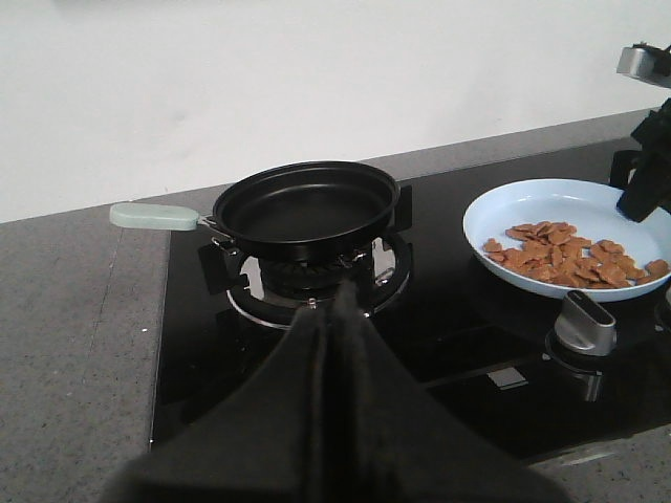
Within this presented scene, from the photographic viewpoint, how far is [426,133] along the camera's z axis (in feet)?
2.499

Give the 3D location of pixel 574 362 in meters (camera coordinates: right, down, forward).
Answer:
(0.171, 0.096, 0.372)

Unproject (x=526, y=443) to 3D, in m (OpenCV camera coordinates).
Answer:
(0.118, 0.134, 0.322)

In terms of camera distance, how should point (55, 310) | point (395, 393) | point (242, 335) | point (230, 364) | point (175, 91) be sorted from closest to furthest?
point (395, 393), point (230, 364), point (242, 335), point (55, 310), point (175, 91)

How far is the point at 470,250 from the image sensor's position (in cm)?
51.0

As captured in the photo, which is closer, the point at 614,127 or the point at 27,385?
the point at 27,385

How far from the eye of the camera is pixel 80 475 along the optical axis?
334 millimetres

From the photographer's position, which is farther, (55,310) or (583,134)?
(583,134)

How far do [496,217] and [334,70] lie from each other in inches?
11.87

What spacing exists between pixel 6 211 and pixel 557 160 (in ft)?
2.372

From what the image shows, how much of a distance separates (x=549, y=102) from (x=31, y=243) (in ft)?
2.421

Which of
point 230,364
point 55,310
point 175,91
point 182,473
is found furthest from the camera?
point 175,91

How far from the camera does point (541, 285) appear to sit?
408 mm

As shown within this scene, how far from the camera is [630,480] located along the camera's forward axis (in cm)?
29.6

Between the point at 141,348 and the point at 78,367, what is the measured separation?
0.050 m

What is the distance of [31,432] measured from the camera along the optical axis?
368mm

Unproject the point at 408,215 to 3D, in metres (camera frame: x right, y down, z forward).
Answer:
(0.074, -0.013, 0.528)

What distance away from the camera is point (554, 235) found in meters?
0.490

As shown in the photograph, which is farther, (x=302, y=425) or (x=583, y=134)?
(x=583, y=134)

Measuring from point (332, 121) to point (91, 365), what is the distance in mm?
440

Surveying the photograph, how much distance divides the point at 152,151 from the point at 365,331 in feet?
2.104

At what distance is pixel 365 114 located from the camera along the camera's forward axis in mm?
726

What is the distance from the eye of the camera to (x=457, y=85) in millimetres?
737
